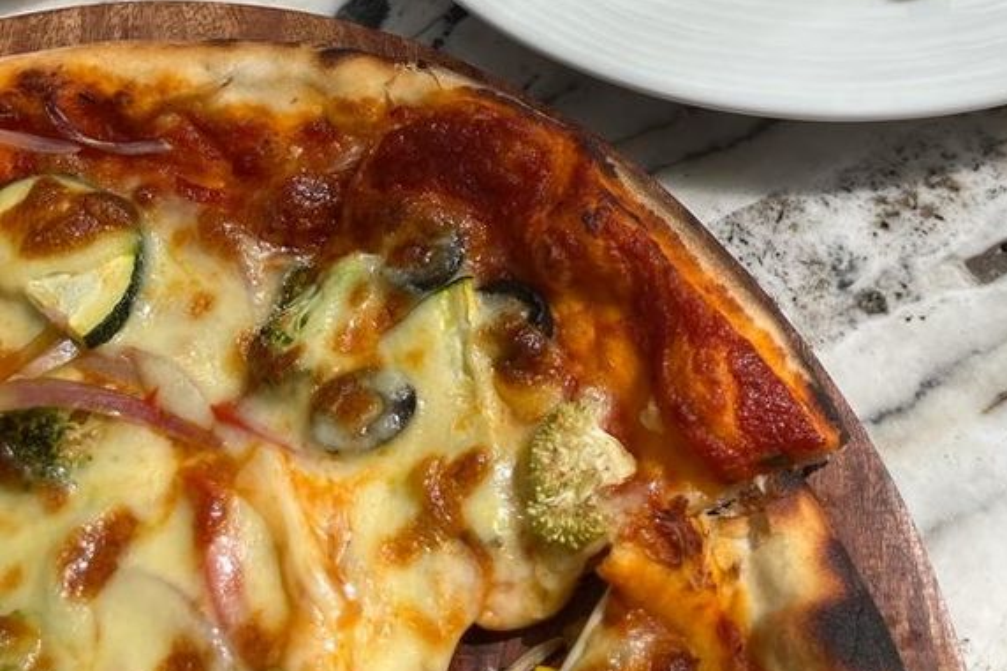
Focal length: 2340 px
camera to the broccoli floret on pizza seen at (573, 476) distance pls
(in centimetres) around 52 cm
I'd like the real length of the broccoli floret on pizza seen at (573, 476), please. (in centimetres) around 3 cm
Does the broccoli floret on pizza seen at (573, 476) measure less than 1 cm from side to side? no
